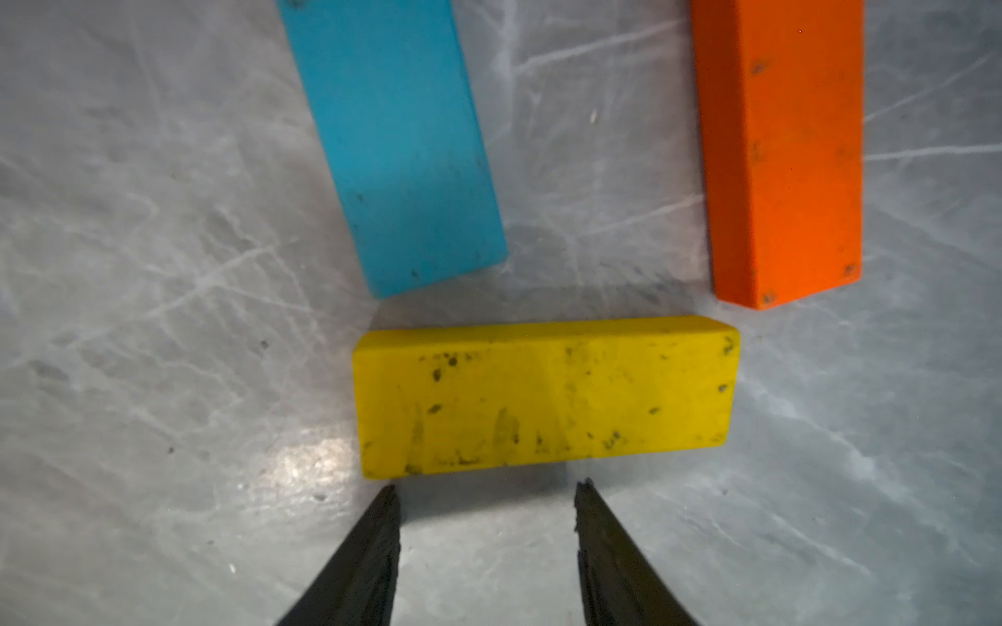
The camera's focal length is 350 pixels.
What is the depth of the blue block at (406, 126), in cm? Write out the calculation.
Physical span: about 2.9 cm
Opposite edges: (325, 150), (473, 107)
Span in pixels = sqrt((473 - 325)^2 + (150 - 107)^2) = 154 px
Distance from the camera = focal length * physical span / span in pixels = 350 * 2.9 / 154 = 6.6 cm
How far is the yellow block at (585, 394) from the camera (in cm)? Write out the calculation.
Physical span: about 9.0 cm
Opposite edges: (356, 405), (732, 388)
Span in pixels = sqrt((732 - 356)^2 + (405 - 388)^2) = 376 px
Distance from the camera = focal length * physical span / span in pixels = 350 * 9.0 / 376 = 8.4 cm
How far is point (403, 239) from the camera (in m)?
0.070
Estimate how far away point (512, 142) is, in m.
0.083
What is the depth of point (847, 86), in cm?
7.7
